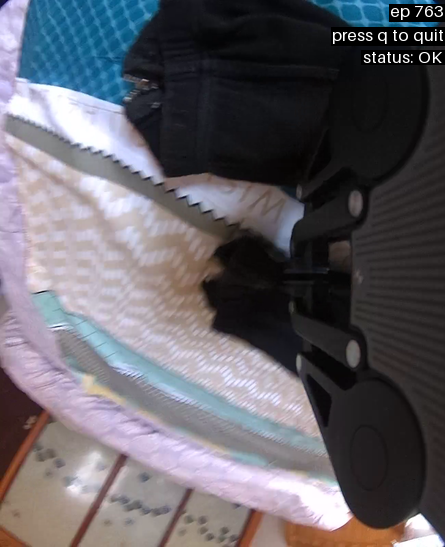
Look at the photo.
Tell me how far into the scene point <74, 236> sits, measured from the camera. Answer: 23.0 cm
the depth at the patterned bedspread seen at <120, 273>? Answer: 24.5 cm
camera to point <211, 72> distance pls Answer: 10.4 cm
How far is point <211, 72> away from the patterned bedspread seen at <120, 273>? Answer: 20.0 cm
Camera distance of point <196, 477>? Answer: 82.1 cm
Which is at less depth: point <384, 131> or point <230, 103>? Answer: point <384, 131>
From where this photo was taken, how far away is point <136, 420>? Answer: 78.0 cm
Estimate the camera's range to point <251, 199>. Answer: 15.1 cm
